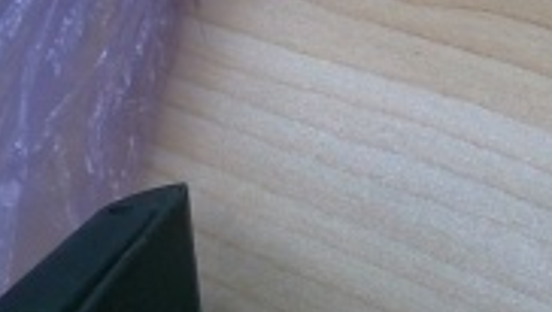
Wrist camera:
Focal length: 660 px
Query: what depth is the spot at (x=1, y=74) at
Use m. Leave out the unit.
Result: 0.12
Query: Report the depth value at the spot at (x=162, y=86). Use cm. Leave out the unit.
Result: 13
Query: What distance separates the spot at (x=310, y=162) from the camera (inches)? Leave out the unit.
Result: 5
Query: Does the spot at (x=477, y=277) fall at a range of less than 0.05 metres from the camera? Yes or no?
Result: no
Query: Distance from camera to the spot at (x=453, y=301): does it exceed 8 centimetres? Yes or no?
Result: yes
